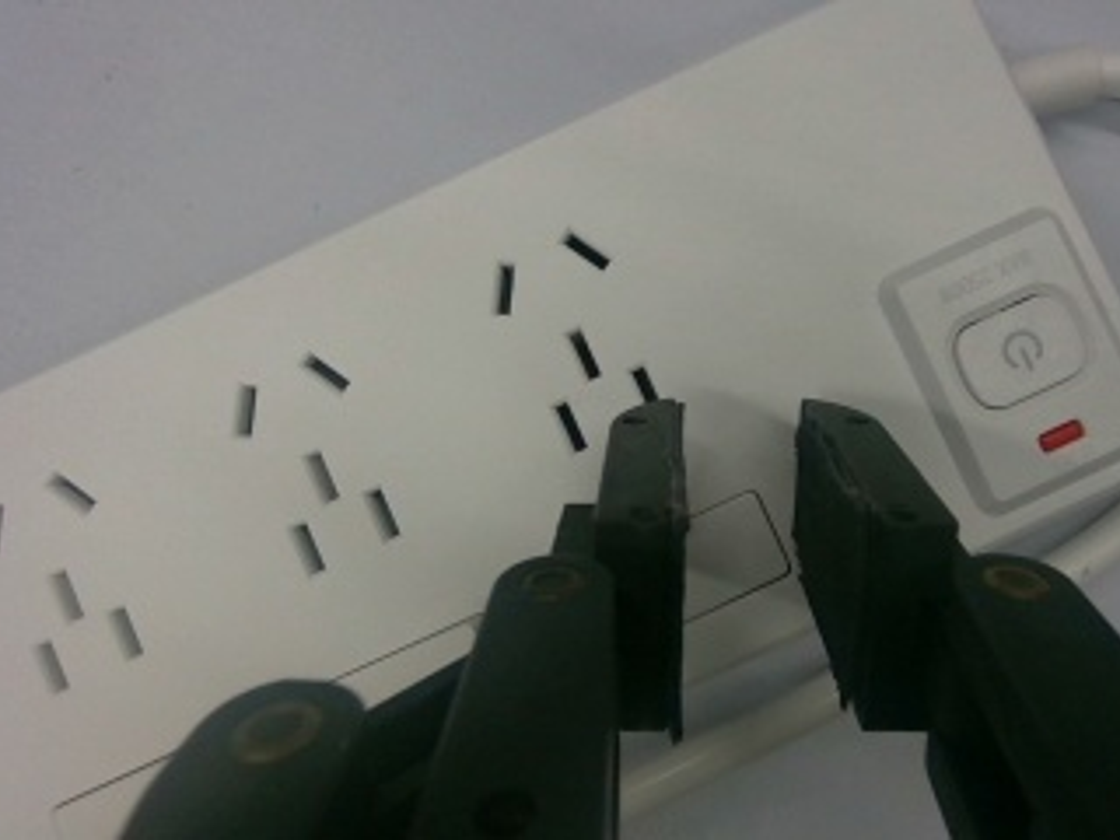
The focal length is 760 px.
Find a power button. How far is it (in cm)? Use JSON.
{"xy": [1020, 348], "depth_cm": 10.9}
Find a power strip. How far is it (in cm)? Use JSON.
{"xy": [243, 505], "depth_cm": 11.6}
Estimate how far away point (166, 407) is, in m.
0.117
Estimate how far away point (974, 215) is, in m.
0.112
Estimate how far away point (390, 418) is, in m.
0.115
